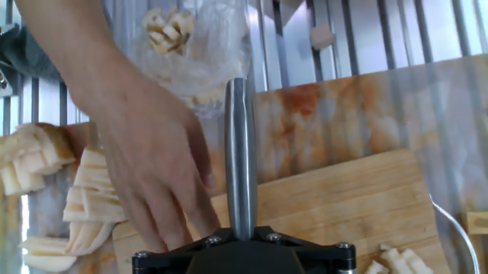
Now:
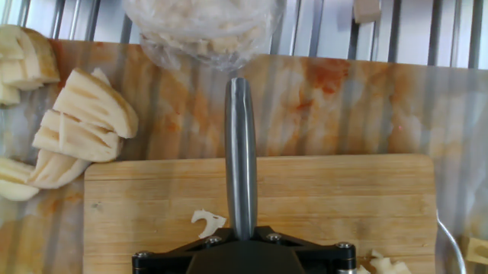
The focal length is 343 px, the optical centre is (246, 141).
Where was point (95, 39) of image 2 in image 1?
hidden
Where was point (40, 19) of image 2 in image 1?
[49, 113]
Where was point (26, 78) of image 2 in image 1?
[47, 164]
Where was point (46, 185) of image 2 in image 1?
[81, 252]
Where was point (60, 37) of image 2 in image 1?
[69, 123]
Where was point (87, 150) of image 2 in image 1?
[109, 213]
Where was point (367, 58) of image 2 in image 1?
[333, 77]
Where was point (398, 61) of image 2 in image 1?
[361, 72]
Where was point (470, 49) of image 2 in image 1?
[422, 46]
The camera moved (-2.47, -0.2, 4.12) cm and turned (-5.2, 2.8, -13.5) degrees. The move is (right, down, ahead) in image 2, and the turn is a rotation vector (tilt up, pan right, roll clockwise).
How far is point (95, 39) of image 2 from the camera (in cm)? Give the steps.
Match in image 1: hidden, so can't triangulate
Depth ≈ 37.8 cm
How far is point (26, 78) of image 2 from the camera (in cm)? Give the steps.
Match in image 1: (47, 164)
Lens distortion: small
Corrected for the turn = (47, 164) rotated by (5.2, -2.8, 13.5) degrees = (27, 83)
Shift in y = 83 − 78 = 5 px, too small to triangulate
Depth ≈ 35.1 cm
